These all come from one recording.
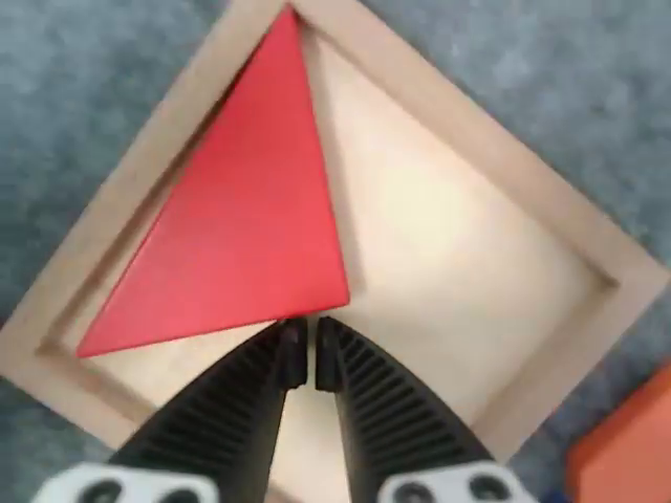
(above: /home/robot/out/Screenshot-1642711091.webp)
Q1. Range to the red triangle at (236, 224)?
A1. Looking through the camera, the red triangle at (236, 224) is about 112mm away.

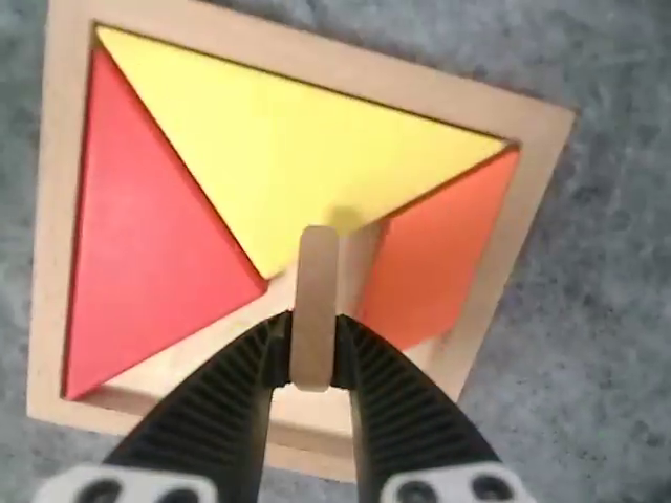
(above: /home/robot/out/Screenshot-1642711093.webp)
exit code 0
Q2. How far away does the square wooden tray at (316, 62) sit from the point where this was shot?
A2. Measured from the camera, the square wooden tray at (316, 62) is 111mm away.

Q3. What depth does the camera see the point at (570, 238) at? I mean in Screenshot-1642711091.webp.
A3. The range from the camera to the point at (570, 238) is 116mm.

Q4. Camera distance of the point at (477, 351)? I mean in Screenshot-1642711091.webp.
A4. The depth of the point at (477, 351) is 125mm.

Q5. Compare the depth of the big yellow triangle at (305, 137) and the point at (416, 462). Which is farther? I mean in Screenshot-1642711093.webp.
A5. Of the two, the big yellow triangle at (305, 137) and the point at (416, 462), the farther is the big yellow triangle at (305, 137).

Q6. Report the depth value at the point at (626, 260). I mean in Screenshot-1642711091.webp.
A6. From where the picture was taken, the point at (626, 260) is about 115mm away.

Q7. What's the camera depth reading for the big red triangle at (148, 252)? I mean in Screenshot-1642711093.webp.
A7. The camera is separated from the big red triangle at (148, 252) by 127mm.

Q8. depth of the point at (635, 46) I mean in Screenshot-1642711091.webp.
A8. The depth of the point at (635, 46) is 111mm.

